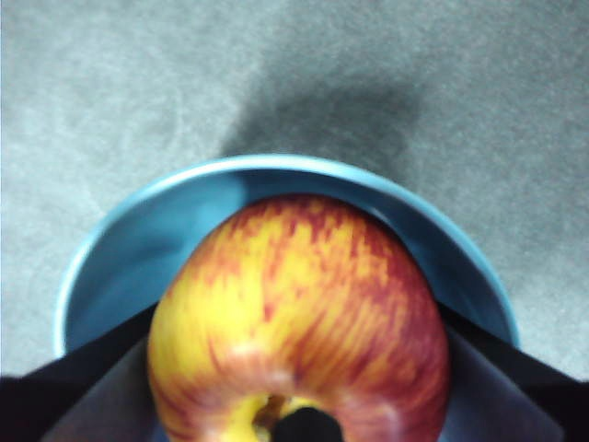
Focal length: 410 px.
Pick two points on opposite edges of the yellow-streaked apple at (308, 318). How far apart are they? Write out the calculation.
Real size ≈ 6.1 cm
Edge pixels: (153, 318), (440, 318)
Apparent size = 440 − 153 = 287 px
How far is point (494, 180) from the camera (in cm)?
14.3
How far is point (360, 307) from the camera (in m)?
0.075
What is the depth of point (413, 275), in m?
0.088
